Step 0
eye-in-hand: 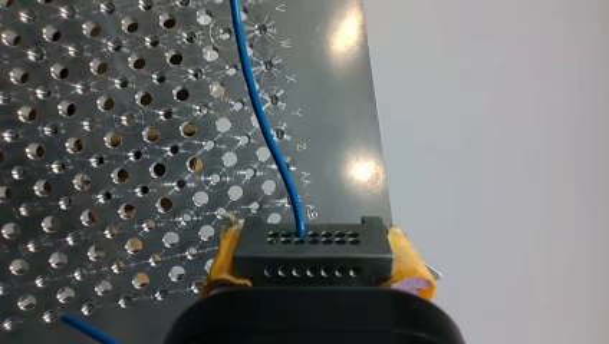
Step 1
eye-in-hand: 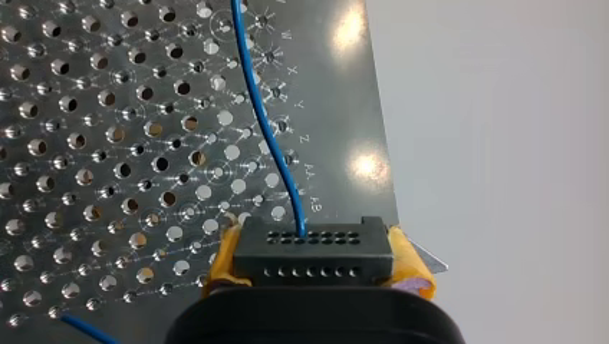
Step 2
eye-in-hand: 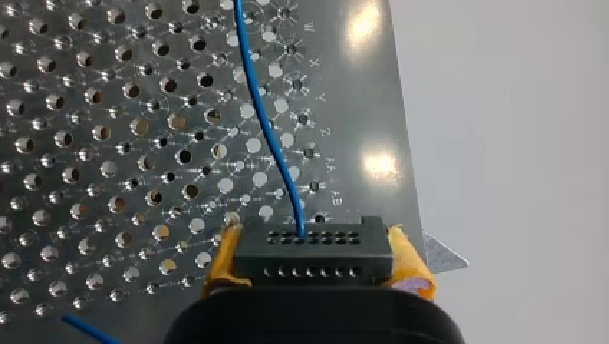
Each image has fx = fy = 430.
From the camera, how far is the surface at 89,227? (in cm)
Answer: Approx. 23.9 cm.
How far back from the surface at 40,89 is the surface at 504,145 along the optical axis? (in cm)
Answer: Approx. 5.4 cm.
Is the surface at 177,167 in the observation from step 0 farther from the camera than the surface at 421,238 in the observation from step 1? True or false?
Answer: False.
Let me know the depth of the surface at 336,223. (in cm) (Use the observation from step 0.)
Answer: Approx. 26.0 cm.
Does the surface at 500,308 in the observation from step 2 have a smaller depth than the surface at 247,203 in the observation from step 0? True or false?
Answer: False.
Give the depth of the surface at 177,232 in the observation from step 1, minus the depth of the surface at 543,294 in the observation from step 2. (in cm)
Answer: -5.1 cm.
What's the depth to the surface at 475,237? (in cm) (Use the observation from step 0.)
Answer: Approx. 29.4 cm.
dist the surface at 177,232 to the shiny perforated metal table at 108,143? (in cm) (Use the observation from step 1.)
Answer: Approx. 6.1 cm.
